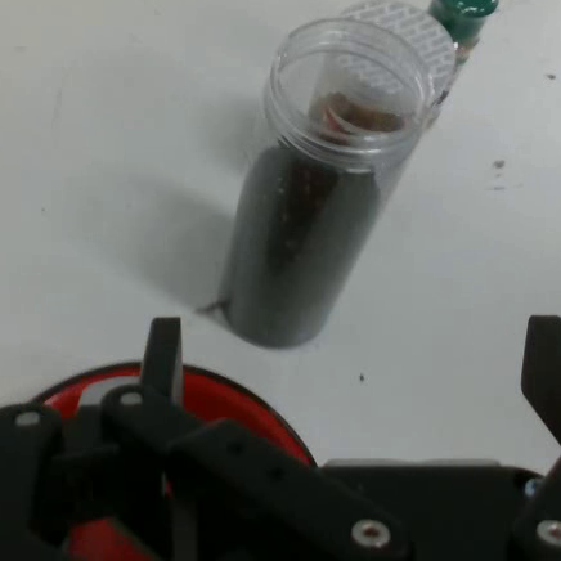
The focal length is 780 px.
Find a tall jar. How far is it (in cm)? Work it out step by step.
Location: (348, 94)
Endpoints: (272, 347), (369, 25)
Apparent size = sqrt((369 - 272)^2 + (347 - 25)^2) = 336 px
Actual size: about 17.0 cm
Depth = focal length * actual size / apparent size = 780 * 17.0 / 336 = 39.5 cm
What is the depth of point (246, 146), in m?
0.493
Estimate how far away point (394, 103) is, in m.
0.376
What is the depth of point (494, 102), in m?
0.536
